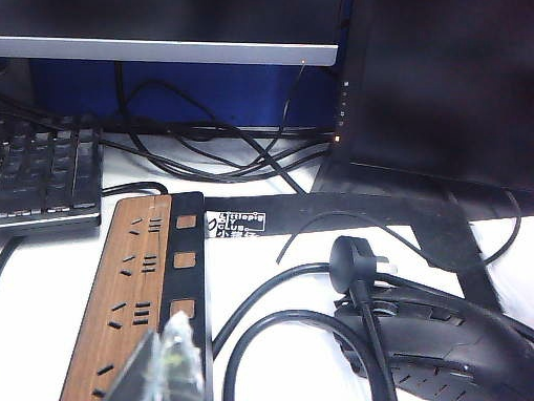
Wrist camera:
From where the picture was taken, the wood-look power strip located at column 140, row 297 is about 27.9 cm away.
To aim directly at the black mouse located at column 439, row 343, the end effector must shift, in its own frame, down.
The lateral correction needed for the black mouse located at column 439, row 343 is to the right.
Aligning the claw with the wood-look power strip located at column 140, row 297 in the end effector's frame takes 3.1 cm to the left and 13.9 cm down.
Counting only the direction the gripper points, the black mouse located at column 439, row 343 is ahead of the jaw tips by 10.5 cm.
